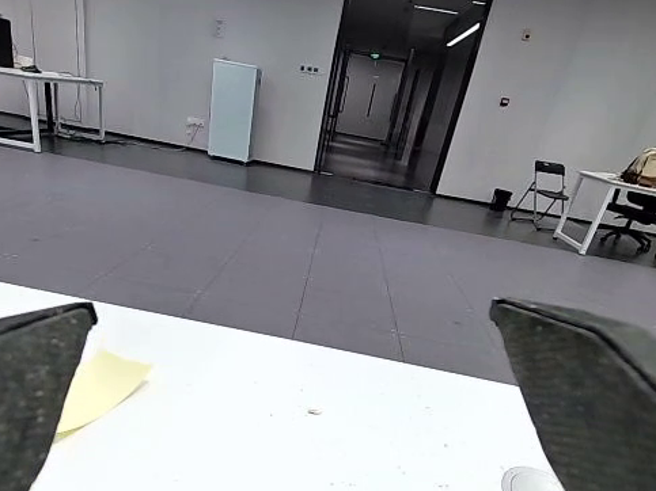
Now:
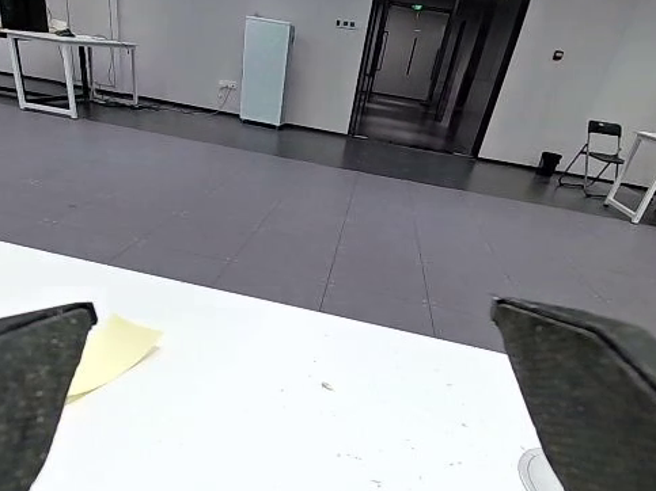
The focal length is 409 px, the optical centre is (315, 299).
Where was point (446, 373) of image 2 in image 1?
[427, 398]
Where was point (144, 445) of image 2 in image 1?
[139, 480]
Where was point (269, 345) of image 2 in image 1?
[257, 375]
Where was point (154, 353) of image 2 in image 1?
[143, 387]
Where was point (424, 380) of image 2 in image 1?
[408, 405]
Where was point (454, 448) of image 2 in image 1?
[441, 469]
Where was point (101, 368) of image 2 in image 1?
[89, 403]
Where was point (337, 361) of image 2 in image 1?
[324, 389]
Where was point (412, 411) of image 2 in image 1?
[399, 436]
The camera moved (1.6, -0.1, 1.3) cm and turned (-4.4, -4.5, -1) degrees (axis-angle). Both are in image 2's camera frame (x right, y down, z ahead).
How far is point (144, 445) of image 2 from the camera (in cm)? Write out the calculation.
Match in image 1: (139, 480)
Lens distortion: small
With the camera's turn undone = (139, 480) rotated by (4.4, 4.5, 1) degrees = (178, 436)
Parallax in x = 178 - 144 = 34 px
Pixels from centre = 178 - 315 = -137 px
Depth = (focal length * move right - pixels from centre * move ahead) / parallax = (409 * 1.6 - (-137) * 1.3) / 34 = (654.4 - (-178.1)) / 34 = 832.5 / 34 = 24.5 cm
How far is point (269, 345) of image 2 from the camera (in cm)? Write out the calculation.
Match in image 1: (257, 375)
Lens distortion: small
With the camera's turn undone = (257, 375) rotated by (4.4, 4.5, 1) degrees = (289, 342)
Parallax in x = 289 - 269 = 20 px
Pixels from centre = 289 - 315 = -26 px
Depth = (focal length * move right - pixels from centre * move ahead) / parallax = (409 * 1.6 - (-26) * 1.3) / 20 = (654.4 - (-33.8)) / 20 = 688.2 / 20 = 34.4 cm
